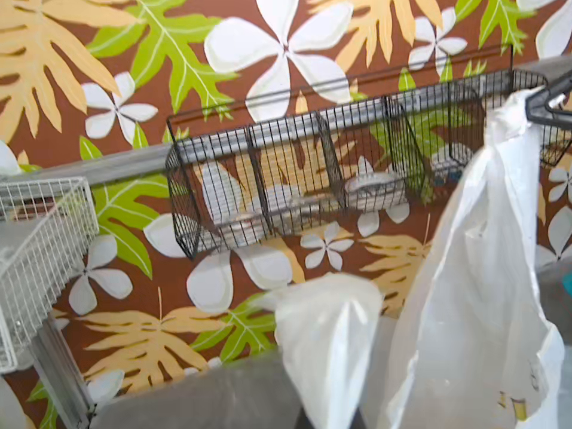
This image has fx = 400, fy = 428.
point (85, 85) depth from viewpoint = 585 mm
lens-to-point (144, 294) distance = 733 mm
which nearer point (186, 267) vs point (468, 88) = point (468, 88)
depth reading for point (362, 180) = 664 mm
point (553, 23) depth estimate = 621 mm
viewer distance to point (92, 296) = 722 mm
